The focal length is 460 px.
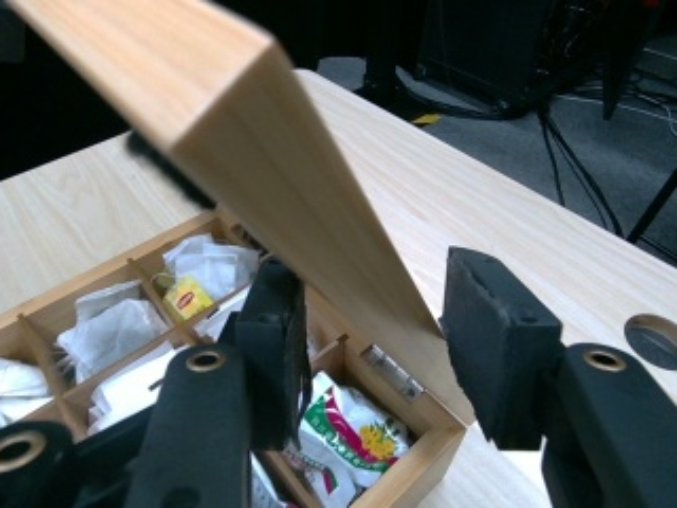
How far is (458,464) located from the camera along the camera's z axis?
0.287 meters

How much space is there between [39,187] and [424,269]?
1.335 ft

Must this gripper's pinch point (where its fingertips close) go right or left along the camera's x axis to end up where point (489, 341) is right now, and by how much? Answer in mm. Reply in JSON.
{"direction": "right", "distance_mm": 17}

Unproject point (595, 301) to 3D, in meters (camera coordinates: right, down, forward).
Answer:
(0.209, 0.039, 0.373)

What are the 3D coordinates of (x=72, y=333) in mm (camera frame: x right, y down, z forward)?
(-148, 44, 255)

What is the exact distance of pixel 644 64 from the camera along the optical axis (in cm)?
196.6

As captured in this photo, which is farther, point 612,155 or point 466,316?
point 612,155

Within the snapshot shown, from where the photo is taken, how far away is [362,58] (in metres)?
1.824

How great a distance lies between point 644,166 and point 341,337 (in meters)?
1.662

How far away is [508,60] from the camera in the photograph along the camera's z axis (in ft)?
5.208

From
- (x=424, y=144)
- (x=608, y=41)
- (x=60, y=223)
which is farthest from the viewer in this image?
(x=608, y=41)

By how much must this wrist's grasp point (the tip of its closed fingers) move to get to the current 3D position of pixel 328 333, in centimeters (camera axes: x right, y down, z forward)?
(-1.4, 4.0, 15.9)

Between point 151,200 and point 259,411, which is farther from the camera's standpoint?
point 151,200

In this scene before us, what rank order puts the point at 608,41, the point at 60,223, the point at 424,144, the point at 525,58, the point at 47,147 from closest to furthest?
the point at 60,223 < the point at 424,144 < the point at 47,147 < the point at 525,58 < the point at 608,41

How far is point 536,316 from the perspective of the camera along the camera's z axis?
0.072 m

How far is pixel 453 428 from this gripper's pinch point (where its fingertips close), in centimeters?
14.7

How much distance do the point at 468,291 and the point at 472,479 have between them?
24.2cm

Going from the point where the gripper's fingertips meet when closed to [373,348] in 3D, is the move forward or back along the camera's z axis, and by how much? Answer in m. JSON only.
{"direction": "forward", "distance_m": 0.147}

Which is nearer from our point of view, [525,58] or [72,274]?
[72,274]

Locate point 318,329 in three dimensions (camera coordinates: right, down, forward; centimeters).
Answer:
(-1.2, 4.6, 28.0)

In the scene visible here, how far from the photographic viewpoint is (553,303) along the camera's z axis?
37.2cm

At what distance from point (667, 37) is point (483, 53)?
939 millimetres

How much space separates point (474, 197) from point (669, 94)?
6.209 ft

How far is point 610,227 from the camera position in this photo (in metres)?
1.335

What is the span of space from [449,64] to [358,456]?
1.758 metres

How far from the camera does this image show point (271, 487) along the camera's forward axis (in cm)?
20.8

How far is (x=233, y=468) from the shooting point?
49 mm
